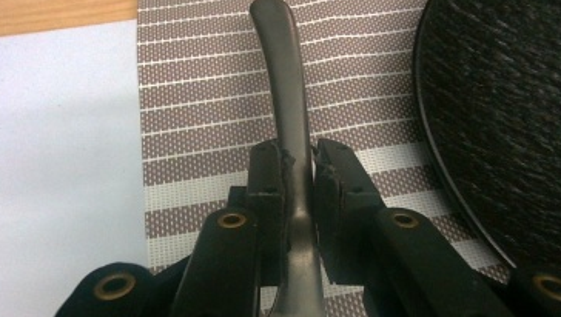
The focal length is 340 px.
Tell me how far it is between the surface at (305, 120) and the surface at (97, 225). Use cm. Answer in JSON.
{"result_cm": 9.5}
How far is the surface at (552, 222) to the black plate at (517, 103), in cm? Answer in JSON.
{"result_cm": 5.3}
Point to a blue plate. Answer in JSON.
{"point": null}
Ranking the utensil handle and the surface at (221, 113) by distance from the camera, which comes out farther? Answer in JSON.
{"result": "surface at (221, 113)"}
